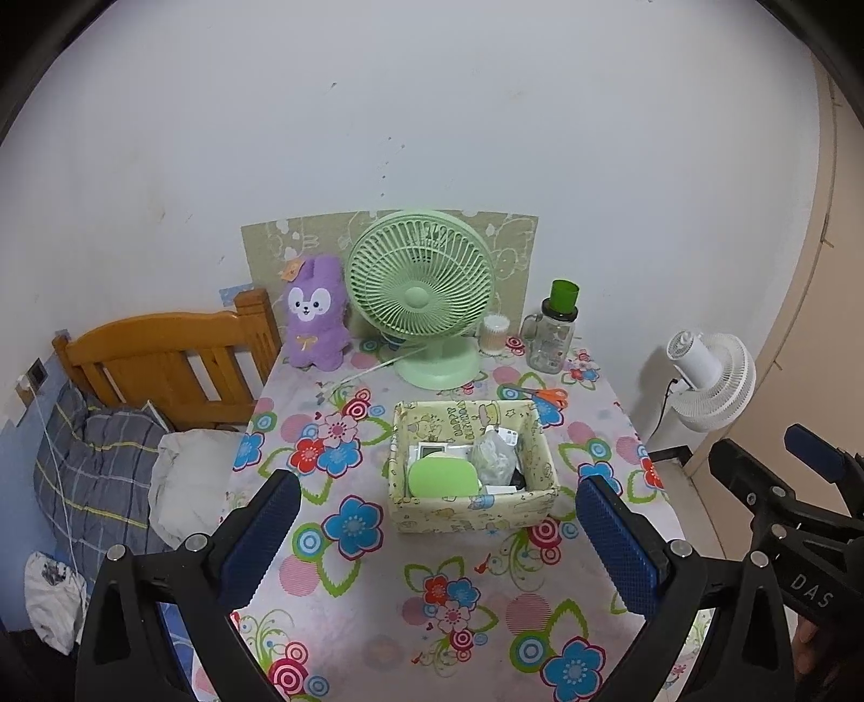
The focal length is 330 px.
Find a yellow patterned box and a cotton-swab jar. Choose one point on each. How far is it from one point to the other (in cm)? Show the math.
Yellow patterned box: pixel (470, 508), depth: about 34.7 cm
Cotton-swab jar: pixel (495, 335), depth: about 66.8 cm
Gap across the image: about 24.6 cm
Depth gap = 66.8 - 34.7 = 32.1 cm
Straight-line distance = sqrt(gap across the image^2 + depth gap^2) = sqrt(24.6^2 + 32.1^2) = 40.4 cm
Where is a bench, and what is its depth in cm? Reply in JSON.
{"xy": [378, 621], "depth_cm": 31.3}
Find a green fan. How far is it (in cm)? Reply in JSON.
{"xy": [422, 292], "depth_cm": 44.0}
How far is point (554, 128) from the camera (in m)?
0.461
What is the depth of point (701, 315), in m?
0.759
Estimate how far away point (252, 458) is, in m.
0.480
